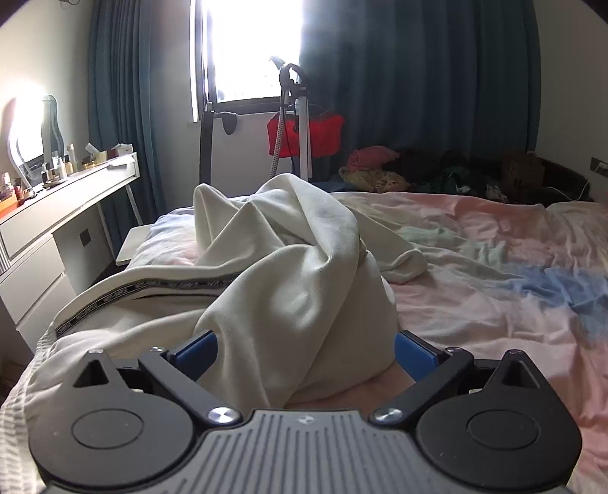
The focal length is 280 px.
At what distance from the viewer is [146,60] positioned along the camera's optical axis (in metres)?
1.16

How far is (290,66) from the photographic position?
0.92m

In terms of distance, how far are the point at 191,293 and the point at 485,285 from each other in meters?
0.44

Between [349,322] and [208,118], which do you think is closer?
[349,322]

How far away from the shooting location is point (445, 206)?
23.82 inches

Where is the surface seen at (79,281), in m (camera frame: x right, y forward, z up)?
(-1.375, 1.312, -0.100)

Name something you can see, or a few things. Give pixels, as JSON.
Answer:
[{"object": "crumpled cream garment", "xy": [296, 273]}]

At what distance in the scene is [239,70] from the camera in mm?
1441

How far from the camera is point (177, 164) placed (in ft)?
5.23

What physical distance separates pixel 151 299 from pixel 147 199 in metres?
1.59

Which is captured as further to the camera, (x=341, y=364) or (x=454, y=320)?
(x=454, y=320)

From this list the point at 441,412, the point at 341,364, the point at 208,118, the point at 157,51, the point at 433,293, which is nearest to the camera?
the point at 441,412

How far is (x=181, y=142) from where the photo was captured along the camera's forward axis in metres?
1.54

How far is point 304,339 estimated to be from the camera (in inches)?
8.95

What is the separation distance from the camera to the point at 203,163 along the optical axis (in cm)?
91.2

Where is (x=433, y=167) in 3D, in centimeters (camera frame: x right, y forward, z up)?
(64.2, 126.7, 49.5)

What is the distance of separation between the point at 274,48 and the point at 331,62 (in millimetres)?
402

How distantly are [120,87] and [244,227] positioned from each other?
1.72 metres
